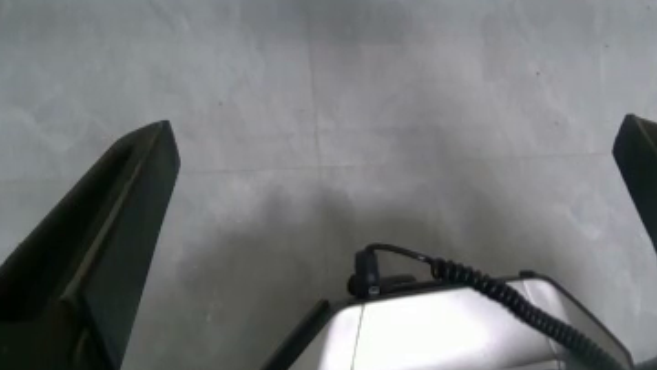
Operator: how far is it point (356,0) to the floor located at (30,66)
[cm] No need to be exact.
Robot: 47
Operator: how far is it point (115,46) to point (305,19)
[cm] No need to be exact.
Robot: 27
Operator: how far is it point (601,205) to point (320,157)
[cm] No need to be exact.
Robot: 47
